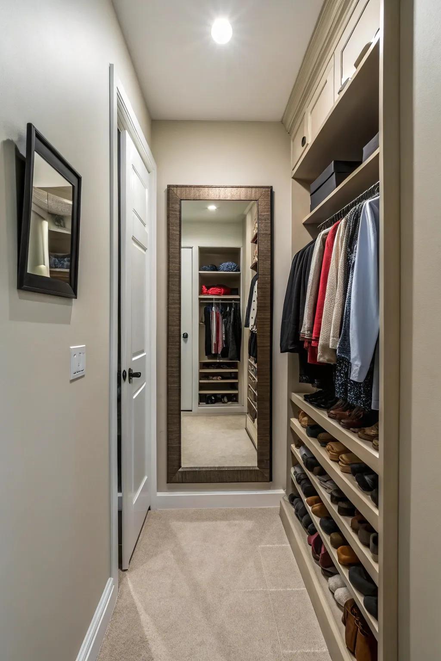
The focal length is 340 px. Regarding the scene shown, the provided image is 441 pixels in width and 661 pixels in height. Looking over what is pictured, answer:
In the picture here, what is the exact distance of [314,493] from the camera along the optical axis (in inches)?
73.2

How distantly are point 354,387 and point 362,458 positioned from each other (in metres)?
0.24

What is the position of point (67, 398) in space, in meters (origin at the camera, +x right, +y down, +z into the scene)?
(-0.48, 0.21, 1.07)

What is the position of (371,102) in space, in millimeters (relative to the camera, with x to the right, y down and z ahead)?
(621, -943, 1396)

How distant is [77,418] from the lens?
3.78ft

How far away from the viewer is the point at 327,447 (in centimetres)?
155

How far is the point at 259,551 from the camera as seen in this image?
189cm

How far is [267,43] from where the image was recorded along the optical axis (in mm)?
1718

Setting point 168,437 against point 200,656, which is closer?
point 200,656

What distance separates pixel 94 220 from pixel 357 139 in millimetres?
1359

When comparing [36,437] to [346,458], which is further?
[346,458]

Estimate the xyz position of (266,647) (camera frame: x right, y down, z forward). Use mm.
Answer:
(181, 1242, 1325)

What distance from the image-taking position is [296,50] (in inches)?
69.7

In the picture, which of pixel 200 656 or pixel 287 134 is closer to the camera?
pixel 200 656

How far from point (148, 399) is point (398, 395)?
165 cm

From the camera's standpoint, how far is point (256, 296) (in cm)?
233

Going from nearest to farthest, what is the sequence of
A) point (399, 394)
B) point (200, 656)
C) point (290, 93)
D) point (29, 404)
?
point (29, 404) → point (399, 394) → point (200, 656) → point (290, 93)

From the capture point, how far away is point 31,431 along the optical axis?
2.80 feet

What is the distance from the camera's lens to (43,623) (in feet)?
2.95

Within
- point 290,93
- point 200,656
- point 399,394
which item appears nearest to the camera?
point 399,394

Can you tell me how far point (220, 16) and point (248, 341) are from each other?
1744 mm

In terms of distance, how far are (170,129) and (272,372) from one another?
1.83 m

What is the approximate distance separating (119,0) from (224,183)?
1.07 meters
